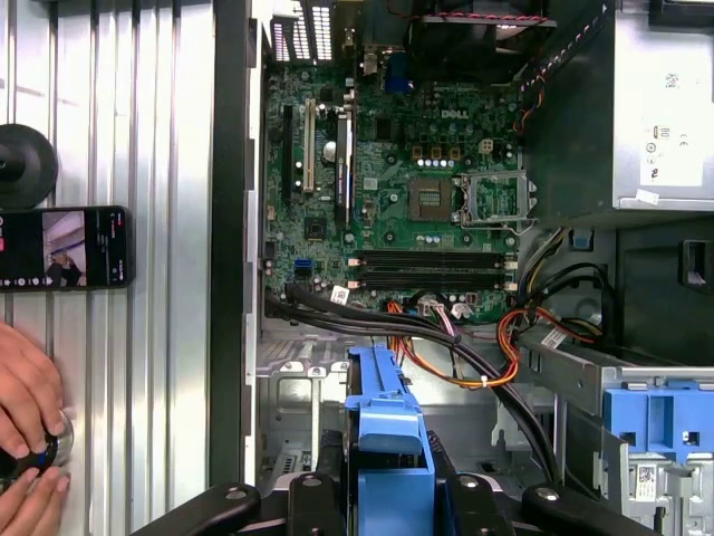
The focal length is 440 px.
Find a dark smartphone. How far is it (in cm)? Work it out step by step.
Location: (61, 249)
Opposite edges: (64, 208), (66, 287)
Size in the image = √((66 − 64)² + (287 − 208)²) = 79 px
Actual size ≈ 7.6 cm
Distance = focal length × actual size ÷ size in the image = 440 × 7.6 ÷ 79 = 42.3 cm
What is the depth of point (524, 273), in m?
0.426
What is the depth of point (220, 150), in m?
0.266
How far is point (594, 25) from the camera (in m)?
0.314
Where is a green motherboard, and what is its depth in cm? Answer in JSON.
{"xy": [413, 201], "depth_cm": 42.5}
